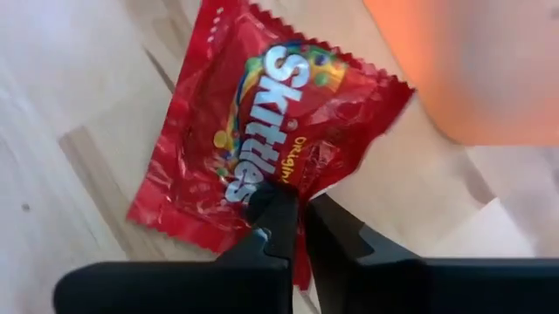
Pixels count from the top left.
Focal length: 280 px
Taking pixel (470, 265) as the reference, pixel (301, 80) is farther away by 53 mm.
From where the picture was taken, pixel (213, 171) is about 93 mm away.
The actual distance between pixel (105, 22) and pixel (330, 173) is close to 90 mm.
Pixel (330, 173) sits 94 mm from the camera.
